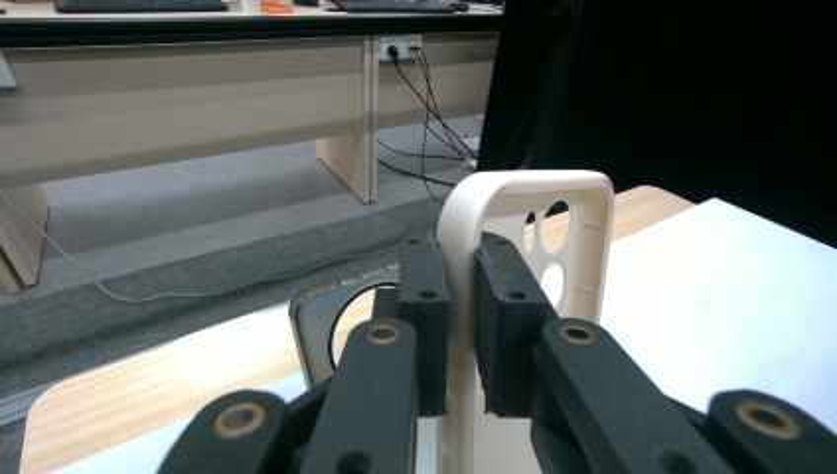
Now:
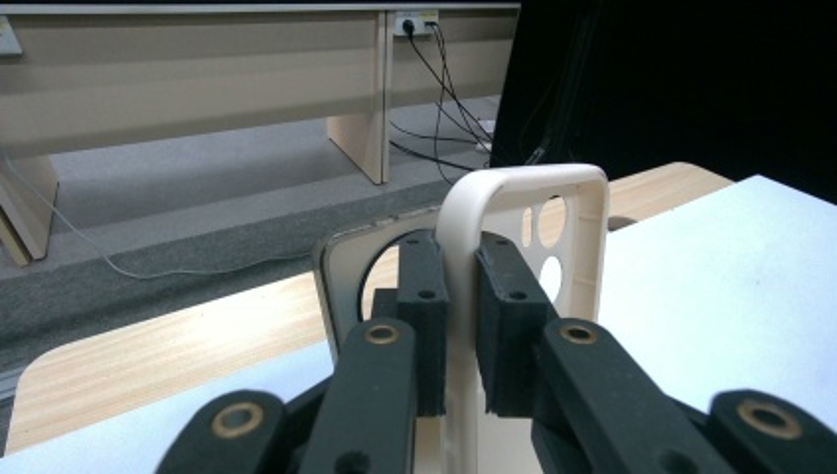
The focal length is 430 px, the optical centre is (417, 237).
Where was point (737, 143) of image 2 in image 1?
[707, 160]
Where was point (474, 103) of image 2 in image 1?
[458, 122]
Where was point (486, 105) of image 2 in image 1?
[471, 123]
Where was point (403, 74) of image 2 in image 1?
[389, 96]
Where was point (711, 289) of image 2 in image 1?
[664, 310]
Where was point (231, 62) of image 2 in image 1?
[221, 89]
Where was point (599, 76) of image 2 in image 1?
[576, 96]
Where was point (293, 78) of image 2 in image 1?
[281, 102]
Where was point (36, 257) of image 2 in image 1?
[28, 284]
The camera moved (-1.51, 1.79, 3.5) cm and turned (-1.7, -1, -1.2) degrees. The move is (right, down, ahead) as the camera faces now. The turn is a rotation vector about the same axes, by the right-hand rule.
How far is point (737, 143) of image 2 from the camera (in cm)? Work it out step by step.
Match in image 1: (707, 160)
Lens distortion: small
Without the rotation = (707, 160) rotated by (1.7, 1, 1.2) degrees = (721, 152)
Parallax in x = 721 - 737 = -16 px
Pixels from centre = 721 - 417 = 304 px
Depth = (focal length · move right - pixels from centre · move ahead) / parallax = (430 · (-1.51) - 304 · 3.5) / (-16) = (-649.3 - 1064) / (-16) = -1713.3 / (-16) = 107.1 cm
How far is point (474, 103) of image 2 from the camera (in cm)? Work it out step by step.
Match in image 1: (458, 122)
Lens distortion: small
Without the rotation = (458, 122) rotated by (1.7, 1, 1.2) degrees = (469, 109)
Parallax in y = 109 - 103 = 6 px, too small to triangulate
Depth by eye ≈ 220.6 cm
